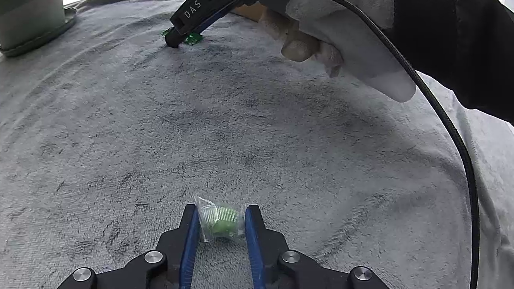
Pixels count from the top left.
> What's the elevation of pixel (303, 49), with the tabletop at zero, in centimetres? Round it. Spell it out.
Four centimetres
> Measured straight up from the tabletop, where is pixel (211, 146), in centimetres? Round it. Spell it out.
Zero centimetres
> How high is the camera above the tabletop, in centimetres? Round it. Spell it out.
Twelve centimetres
